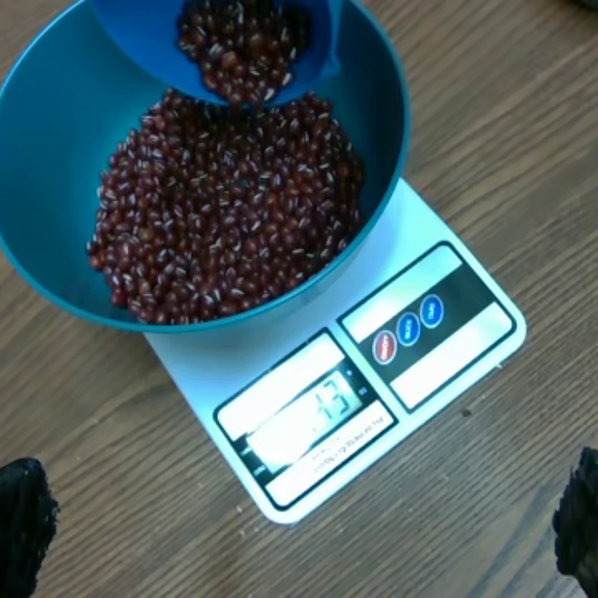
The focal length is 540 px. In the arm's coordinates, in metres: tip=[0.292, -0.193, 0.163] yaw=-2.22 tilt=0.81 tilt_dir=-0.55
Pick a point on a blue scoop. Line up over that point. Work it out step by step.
Blue scoop: pixel (156, 52)
Where the gripper would land: (349, 495)
Gap right in the picture ~ -0.070 m
Gap up in the picture ~ 0.163 m
Picture right, in the arm's axes = (cos(yaw), sin(yaw)) = (cos(-2.22), sin(-2.22)) = (-0.605, -0.797)
Picture up, in the arm's axes = (-sin(yaw), cos(yaw)) = (0.797, -0.605)
Move = gap right * picture right + gap up * picture up = -0.070 * (-0.605, -0.797) + 0.163 * (0.797, -0.605) = (0.172, -0.043) m
Target = tip + move = (0.292, -0.193) + (0.172, -0.043) = (0.464, -0.236) m
Length of the move = sqrt(0.172**2 + (-0.043)**2) = 0.177 m
Already lined up (within 0.02 m)? 0.177 >= 0.02, so no
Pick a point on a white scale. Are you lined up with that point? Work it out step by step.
White scale: pixel (311, 389)
Where the gripper would land: (349, 495)
Gap right in the picture ~ -0.017 m
Gap up in the picture ~ 0.047 m
Picture right, in the arm's axes = (cos(yaw), sin(yaw)) = (cos(-2.22), sin(-2.22)) = (-0.605, -0.797)
Picture up, in the arm's axes = (-sin(yaw), cos(yaw)) = (0.797, -0.605)
Move = gap right * picture right + gap up * picture up = -0.017 * (-0.605, -0.797) + 0.047 * (0.797, -0.605) = (0.048, -0.015) m
Target = tip + move = (0.292, -0.193) + (0.048, -0.015) = (0.340, -0.208) m
Length of the move = sqrt(0.048**2 + (-0.015)**2) = 0.050 m
Lined up (within 0.02 m)? 0.050 >= 0.02, so no
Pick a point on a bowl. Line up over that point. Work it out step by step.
Bowl: pixel (75, 98)
Where the gripper would land: (349, 495)
Gap right in the picture ~ -0.123 m
Gap up in the picture ~ 0.174 m
Picture right, in the arm's axes = (cos(yaw), sin(yaw)) = (cos(-2.22), sin(-2.22)) = (-0.605, -0.797)
Picture up, in the arm's axes = (-sin(yaw), cos(yaw)) = (0.797, -0.605)
Move = gap right * picture right + gap up * picture up = -0.123 * (-0.605, -0.797) + 0.174 * (0.797, -0.605) = (0.213, -0.007) m
Target = tip + move = (0.292, -0.193) + (0.213, -0.007) = (0.505, -0.200) m
Length of the move = sqrt(0.213**2 + (-0.007)**2) = 0.213 m
Already lined up (within 0.02 m)? 0.213 >= 0.02, so no
